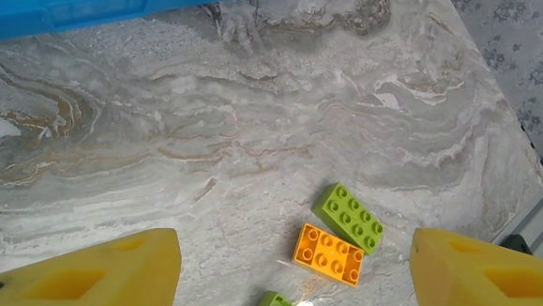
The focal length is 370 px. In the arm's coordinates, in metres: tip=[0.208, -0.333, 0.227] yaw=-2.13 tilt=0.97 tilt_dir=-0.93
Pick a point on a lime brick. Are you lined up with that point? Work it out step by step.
Lime brick: at (349, 217)
Spot straight below the gripper: (155, 267)
Error right in the image ≈ 0.155 m
Error up in the image ≈ 0.044 m
Image right, in the arm's axes = (cos(yaw), sin(yaw)) = (cos(-2.13), sin(-2.13)) = (-0.531, -0.848)
Image up, in the arm's axes = (-sin(yaw), cos(yaw)) = (0.848, -0.531)
Move = error right × image right + error up × image up = 0.155 × (-0.531, -0.848) + 0.044 × (0.848, -0.531) = (-0.045, -0.155) m
Goal = tip + move = (0.208, -0.333) + (-0.045, -0.155) = (0.163, -0.488) m
Distance to move = √((-0.045)² + (-0.155)²) = 0.161 m
Lined up (within 0.02 m)? 0.161 ≥ 0.02, so no
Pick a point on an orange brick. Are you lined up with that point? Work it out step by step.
Orange brick: at (330, 253)
Spot straight below the gripper: (155, 267)
Error right in the image ≈ 0.137 m
Error up in the image ≈ 0.014 m
Image right, in the arm's axes = (cos(yaw), sin(yaw)) = (cos(-2.13), sin(-2.13)) = (-0.531, -0.848)
Image up, in the arm's axes = (-sin(yaw), cos(yaw)) = (0.848, -0.531)
Move = error right × image right + error up × image up = 0.137 × (-0.531, -0.848) + 0.014 × (0.848, -0.531) = (-0.061, -0.124) m
Goal = tip + move = (0.208, -0.333) + (-0.061, -0.124) = (0.147, -0.457) m
Distance to move = √((-0.061)² + (-0.124)²) = 0.138 m
Lined up (within 0.02 m)? 0.138 ≥ 0.02, so no
